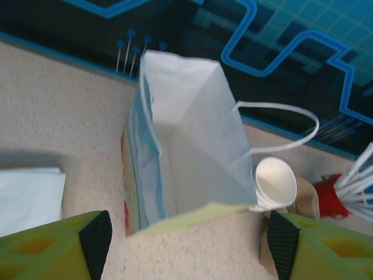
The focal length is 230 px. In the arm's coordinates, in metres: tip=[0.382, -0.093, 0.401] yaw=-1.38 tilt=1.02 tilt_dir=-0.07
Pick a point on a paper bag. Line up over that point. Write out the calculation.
Paper bag: at (186, 140)
Where the gripper would land: (108, 250)
Error right in the picture ≈ 0.107 m
Error up in the picture ≈ 0.197 m
Picture right, in the arm's axes = (cos(yaw), sin(yaw)) = (cos(-1.38), sin(-1.38)) = (0.190, -0.982)
Picture up, in the arm's axes = (-sin(yaw), cos(yaw)) = (0.982, 0.190)
Move = error right · picture right + error up · picture up = 0.107 · (0.190, -0.982) + 0.197 · (0.982, 0.190) = (0.214, -0.068) m
Goal = tip + move = (0.382, -0.093) + (0.214, -0.068) = (0.596, -0.161) m
Distance to move = √(0.214² + (-0.068)²) = 0.225 m
Lined up already (within 0.02 m)? 0.225 ≥ 0.02, so no
